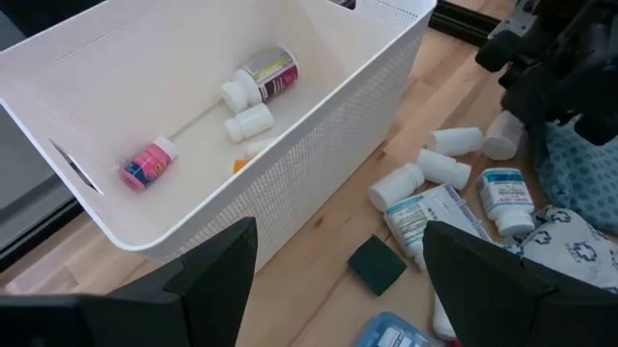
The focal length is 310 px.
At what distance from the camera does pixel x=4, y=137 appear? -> 183.0cm
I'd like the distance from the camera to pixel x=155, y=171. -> 45.7cm
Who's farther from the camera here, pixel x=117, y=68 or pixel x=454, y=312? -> pixel x=117, y=68
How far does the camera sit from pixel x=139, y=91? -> 42.7cm
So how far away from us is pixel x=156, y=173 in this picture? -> 46.0cm
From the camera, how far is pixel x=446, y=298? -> 9.0cm
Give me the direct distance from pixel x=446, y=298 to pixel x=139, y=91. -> 46.1cm
